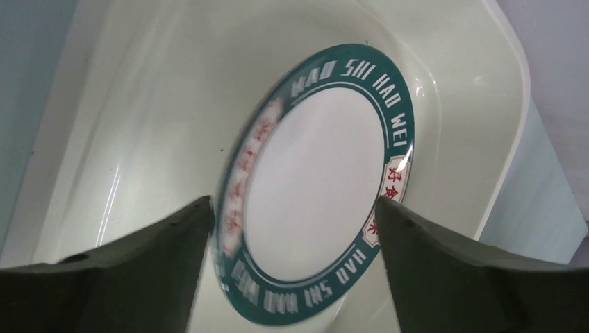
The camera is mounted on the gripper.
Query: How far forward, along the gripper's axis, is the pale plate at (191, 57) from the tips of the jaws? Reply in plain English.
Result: 8.2cm.
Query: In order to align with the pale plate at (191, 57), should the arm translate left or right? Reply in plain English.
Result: I'm going with left.
